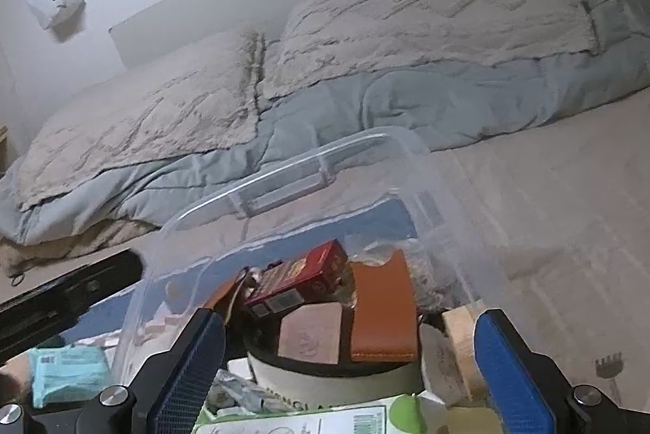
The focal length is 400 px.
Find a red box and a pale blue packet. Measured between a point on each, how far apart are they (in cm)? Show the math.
Red box: pixel (303, 280), depth ≈ 31.8 cm
Pale blue packet: pixel (69, 374), depth ≈ 42.9 cm
Gap in the image plane ≈ 40.3 cm
Depth gap = 42.9 − 31.8 = 11.1 cm
Straight-line distance = √(gap in the image plane² + depth gap²) = √(40.3² + 11.1²) = 41.8 cm
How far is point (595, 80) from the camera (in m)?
0.617
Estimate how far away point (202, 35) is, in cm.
100.6
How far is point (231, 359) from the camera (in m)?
0.308
